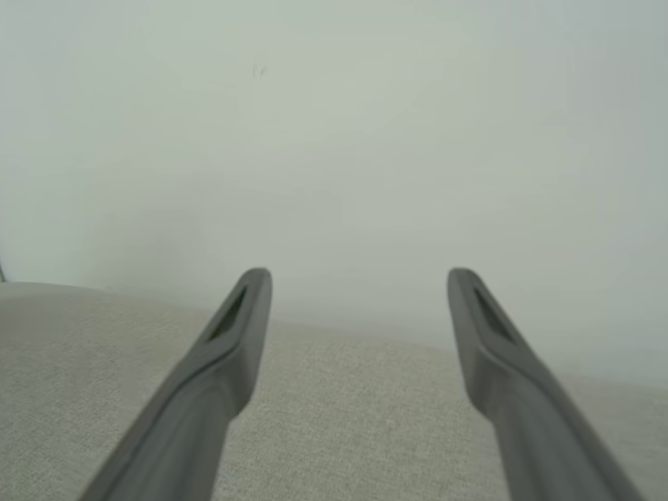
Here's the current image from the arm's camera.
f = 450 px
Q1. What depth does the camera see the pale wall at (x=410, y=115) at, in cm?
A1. Roughly 50 cm.

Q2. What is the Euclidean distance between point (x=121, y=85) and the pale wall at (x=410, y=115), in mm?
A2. ~432 mm

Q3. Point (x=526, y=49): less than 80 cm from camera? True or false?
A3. True

